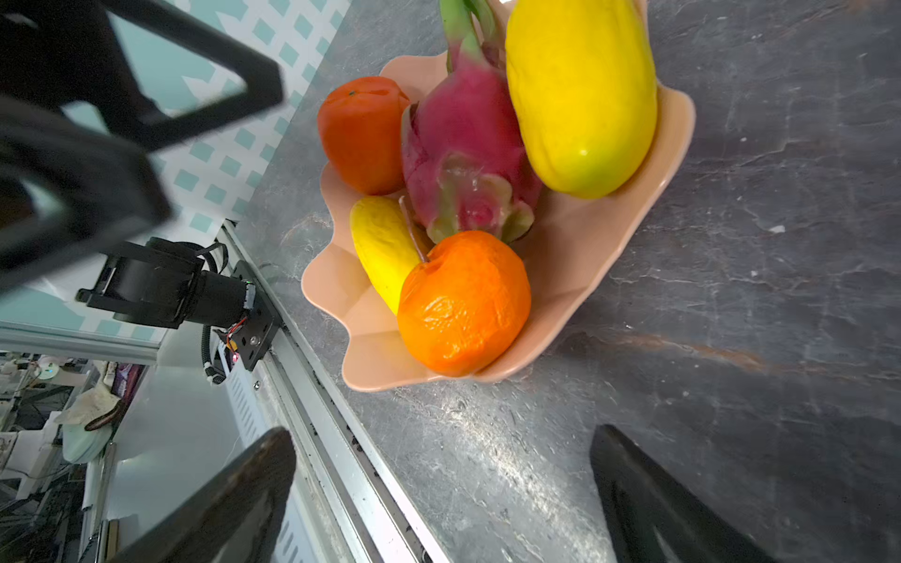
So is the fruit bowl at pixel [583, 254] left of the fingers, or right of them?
I'm going with right.
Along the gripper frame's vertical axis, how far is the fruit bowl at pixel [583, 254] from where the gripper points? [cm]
The gripper should go 2.8 centimetres up.
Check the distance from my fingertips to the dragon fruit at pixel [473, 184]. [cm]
Looks like 10.7 centimetres.
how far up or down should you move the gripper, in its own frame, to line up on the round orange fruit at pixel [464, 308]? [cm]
Move the gripper 2.2 centimetres up.
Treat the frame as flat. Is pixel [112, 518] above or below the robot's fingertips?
In the frame, pixel [112, 518] is below the robot's fingertips.
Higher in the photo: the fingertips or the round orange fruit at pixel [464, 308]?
The round orange fruit at pixel [464, 308] is higher in the photo.
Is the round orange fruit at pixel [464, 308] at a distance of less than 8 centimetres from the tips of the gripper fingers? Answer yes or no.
Yes.
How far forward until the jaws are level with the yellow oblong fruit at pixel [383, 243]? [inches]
Approx. 4.8 inches.
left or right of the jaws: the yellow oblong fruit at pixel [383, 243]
Left, judging by the image.
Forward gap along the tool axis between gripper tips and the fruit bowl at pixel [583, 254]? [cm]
7.0 centimetres from the fingertips.
